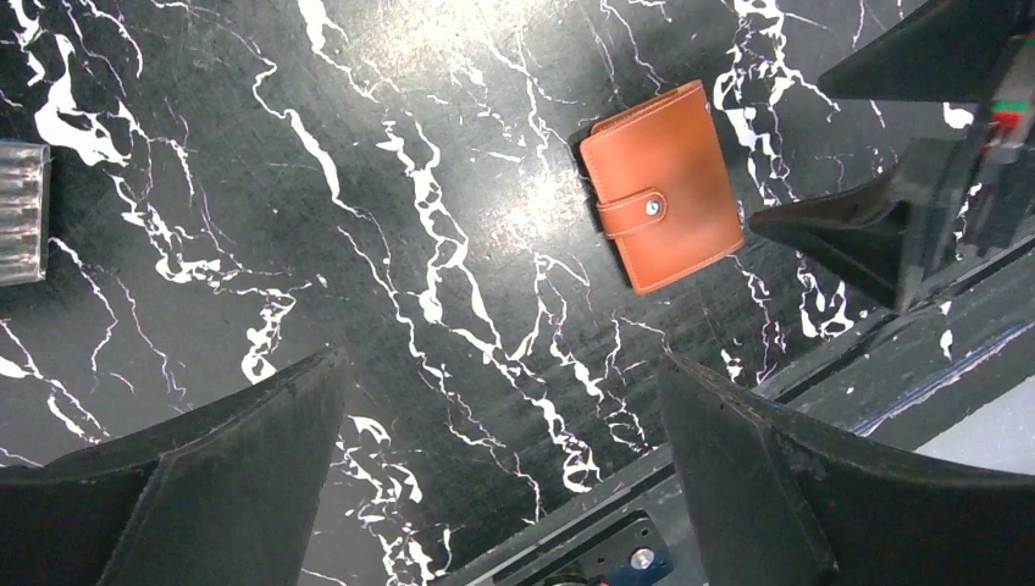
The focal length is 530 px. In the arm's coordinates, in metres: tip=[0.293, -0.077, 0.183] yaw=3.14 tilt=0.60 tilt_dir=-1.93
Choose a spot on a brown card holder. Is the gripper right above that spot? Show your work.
Brown card holder: at (659, 186)
Where the gripper would land: (436, 241)
Error right in the picture ≈ 0.129 m
Error up in the picture ≈ 0.030 m
Picture right, in the arm's axes = (cos(yaw), sin(yaw)) = (cos(3.14), sin(3.14)) = (-1.000, 0.002)
Picture up, in the arm's axes = (-sin(yaw), cos(yaw)) = (-0.002, -1.000)
Move = error right × picture right + error up × picture up = 0.129 × (-1.000, 0.002) + 0.030 × (-0.002, -1.000) = (-0.129, -0.030) m
New position = tip + move = (0.293, -0.077) + (-0.129, -0.030) = (0.164, -0.107) m
Length of the move = √((-0.129)² + (-0.030)²) = 0.132 m
Lined up (within 0.02 m)? 0.132 ≥ 0.02, so no
